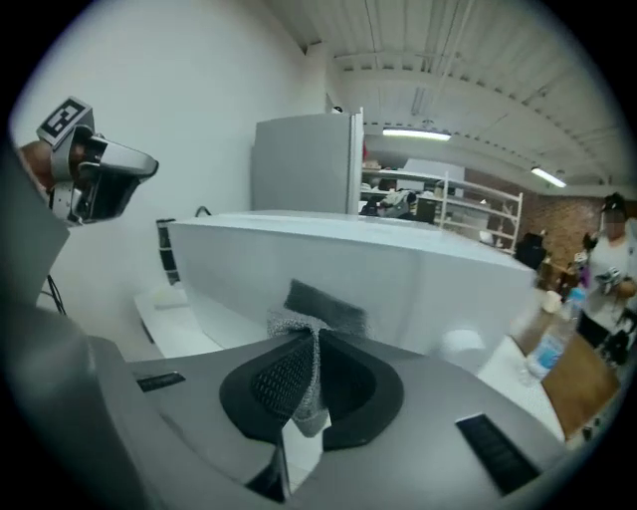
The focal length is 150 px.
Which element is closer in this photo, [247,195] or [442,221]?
[247,195]

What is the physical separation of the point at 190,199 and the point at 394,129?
3.42 metres

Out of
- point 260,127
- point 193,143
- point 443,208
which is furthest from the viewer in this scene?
point 443,208

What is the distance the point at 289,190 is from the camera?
806mm

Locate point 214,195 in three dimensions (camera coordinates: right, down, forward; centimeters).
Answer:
(-57.2, -32.3, 71.6)

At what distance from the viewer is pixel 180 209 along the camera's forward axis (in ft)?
1.83

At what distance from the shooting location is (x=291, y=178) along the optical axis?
0.78 metres

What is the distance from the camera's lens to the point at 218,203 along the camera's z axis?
2.457 ft

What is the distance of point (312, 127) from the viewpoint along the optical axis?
0.67 meters

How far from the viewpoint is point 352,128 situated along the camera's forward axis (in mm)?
630

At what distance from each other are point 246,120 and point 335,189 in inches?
31.09

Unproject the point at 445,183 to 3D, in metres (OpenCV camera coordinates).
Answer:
(2.850, -1.549, 2.564)

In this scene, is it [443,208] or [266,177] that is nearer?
[266,177]

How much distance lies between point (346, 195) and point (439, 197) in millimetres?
3453

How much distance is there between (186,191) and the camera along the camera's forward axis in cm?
56.5

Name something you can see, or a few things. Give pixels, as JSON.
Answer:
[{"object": "cloth", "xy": [316, 306]}, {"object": "microwave", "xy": [397, 275]}]

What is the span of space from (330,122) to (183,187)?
813 millimetres

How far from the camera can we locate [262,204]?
86.4 cm
